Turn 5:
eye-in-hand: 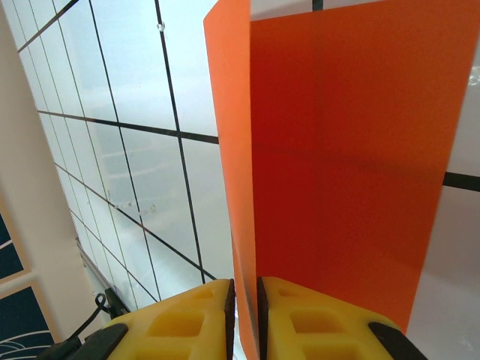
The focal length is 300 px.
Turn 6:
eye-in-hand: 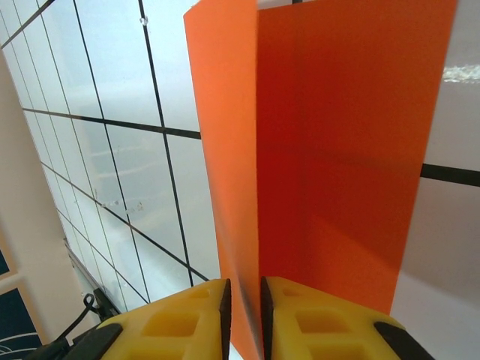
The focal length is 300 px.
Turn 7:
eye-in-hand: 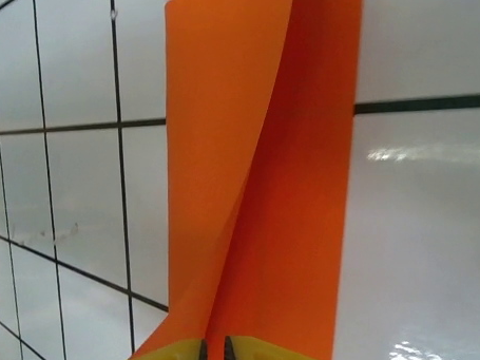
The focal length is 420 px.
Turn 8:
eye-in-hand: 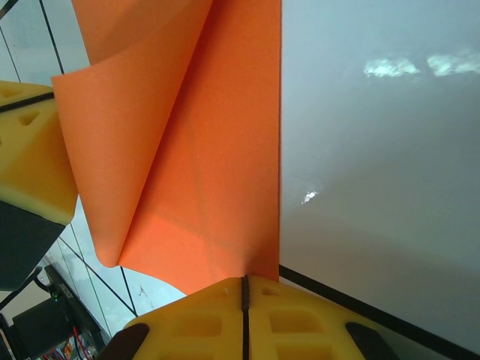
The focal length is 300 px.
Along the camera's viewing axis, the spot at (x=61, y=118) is 3 in out.
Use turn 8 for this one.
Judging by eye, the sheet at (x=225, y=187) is 3 in from the camera.
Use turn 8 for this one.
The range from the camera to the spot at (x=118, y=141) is 3 in.
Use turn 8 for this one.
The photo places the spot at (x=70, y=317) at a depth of 15 in.
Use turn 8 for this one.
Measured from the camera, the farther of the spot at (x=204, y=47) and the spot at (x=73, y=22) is the spot at (x=73, y=22).
